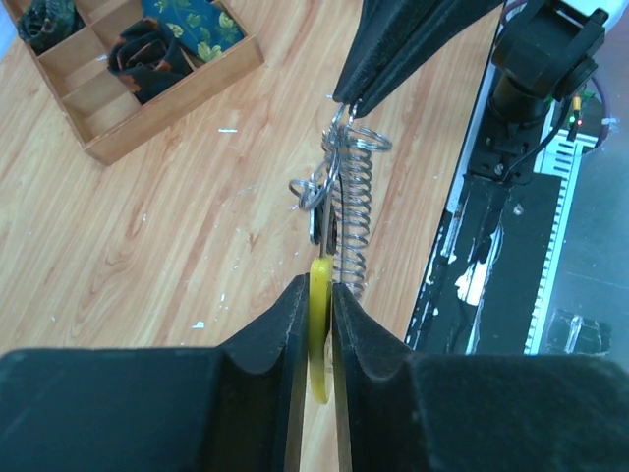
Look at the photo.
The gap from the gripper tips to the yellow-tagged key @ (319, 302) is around 2.2 cm.
